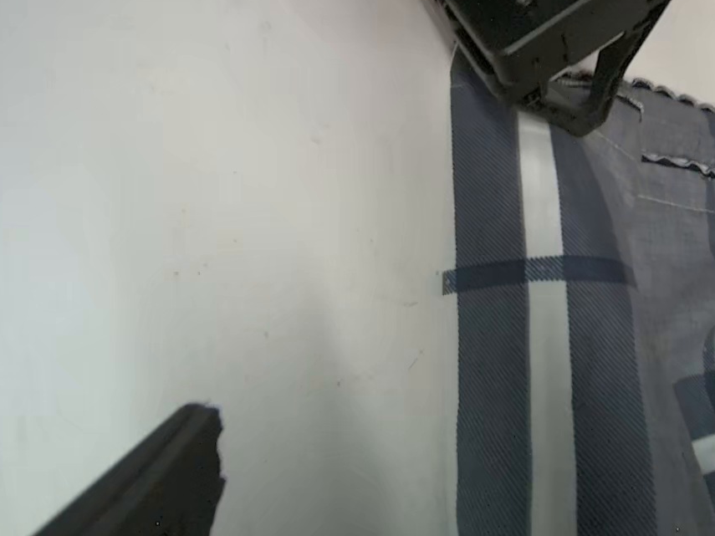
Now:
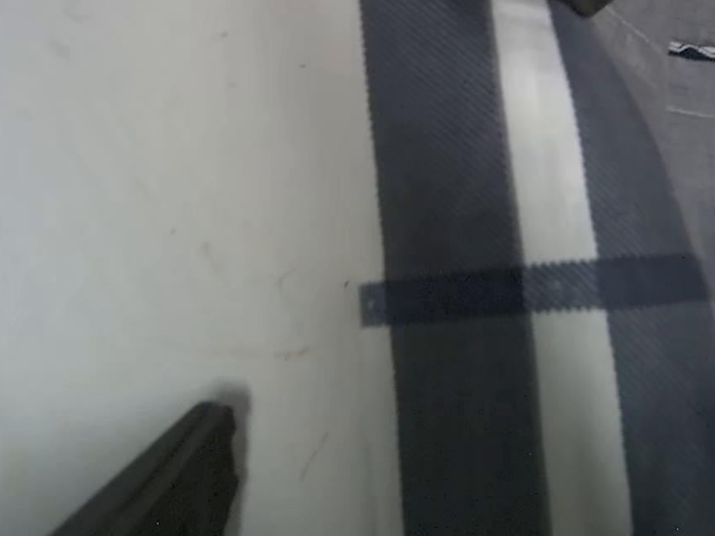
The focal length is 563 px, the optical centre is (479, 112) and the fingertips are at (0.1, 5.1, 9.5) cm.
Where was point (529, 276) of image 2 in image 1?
[528, 263]
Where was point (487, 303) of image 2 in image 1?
[506, 278]
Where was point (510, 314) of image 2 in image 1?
[517, 283]
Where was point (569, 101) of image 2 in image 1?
[555, 176]
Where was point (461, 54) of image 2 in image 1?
[500, 150]
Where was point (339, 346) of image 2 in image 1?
[431, 304]
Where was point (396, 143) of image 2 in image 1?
[465, 196]
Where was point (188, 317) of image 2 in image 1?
[361, 276]
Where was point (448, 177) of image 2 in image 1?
[490, 213]
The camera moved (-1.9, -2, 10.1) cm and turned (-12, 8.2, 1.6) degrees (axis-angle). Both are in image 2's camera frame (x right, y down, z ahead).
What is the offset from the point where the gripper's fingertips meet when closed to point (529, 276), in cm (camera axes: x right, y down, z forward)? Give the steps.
In image 1: (528, 263)
Lens distortion: small
With the camera's turn undone = (528, 263) rotated by (12, -8.2, -1.6) degrees = (449, 141)
Parallax in y = 141 - 276 = -135 px
Pixels from centre = 141 - 112 = 29 px
Depth = (focal length * move down - pixels from centre * move ahead) / parallax = (563 * (-2) - 29 * 10.1) / (-135) = (-1126 - 292.9) / (-135) = -1418.9 / (-135) = 10.5 cm
Right of the camera ≈ 0.9 cm
Down from the camera ≈ 2.8 cm
From the fingertips = (right, down, depth) - fingertips = (0.9, 2.8, 10.5) - (0.1, 5.1, 9.5) = (0.8, -2.3, 1.0) cm
Between the fingers? no
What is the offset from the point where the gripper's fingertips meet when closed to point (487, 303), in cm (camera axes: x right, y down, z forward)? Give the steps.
In image 1: (506, 278)
Lens distortion: small
With the camera's turn undone = (506, 278) rotated by (12, -8.2, -1.6) degrees = (428, 156)
Parallax in y = 156 - 303 = -147 px
Pixels from centre = 156 - 112 = 44 px
Depth = (focal length * move down - pixels from centre * move ahead) / parallax = (563 * (-2) - 44 * 10.1) / (-147) = (-1126 - 444.4) / (-147) = -1570.4 / (-147) = 10.7 cm
Right of the camera ≈ 0.2 cm
Down from the camera ≈ 3.4 cm
From the fingertips = (right, down, depth) - fingertips = (0.2, 3.4, 10.7) - (0.1, 5.1, 9.5) = (0.1, -1.7, 1.2) cm
Between the fingers? no
